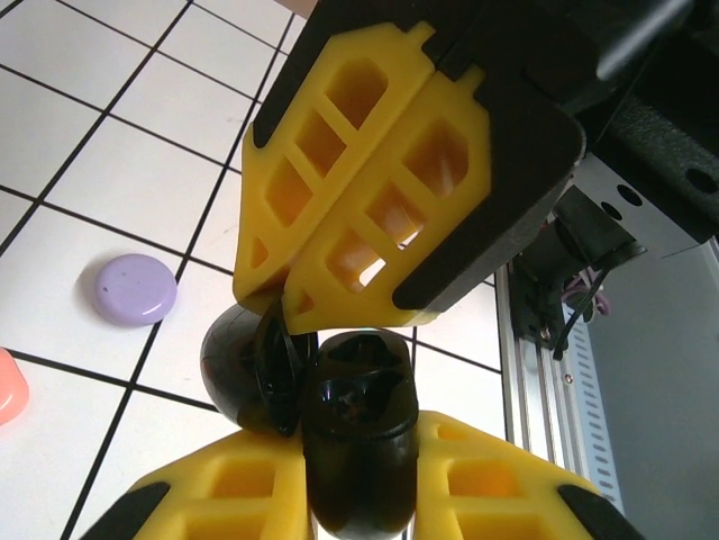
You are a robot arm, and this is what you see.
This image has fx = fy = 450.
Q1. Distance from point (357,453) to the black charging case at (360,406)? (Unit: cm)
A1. 1.4

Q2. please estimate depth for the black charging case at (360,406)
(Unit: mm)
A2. 81

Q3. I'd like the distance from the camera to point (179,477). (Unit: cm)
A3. 6.4

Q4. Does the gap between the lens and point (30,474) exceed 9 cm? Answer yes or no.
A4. yes

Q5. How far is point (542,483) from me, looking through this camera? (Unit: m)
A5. 0.063

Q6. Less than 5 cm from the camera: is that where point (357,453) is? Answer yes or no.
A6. no

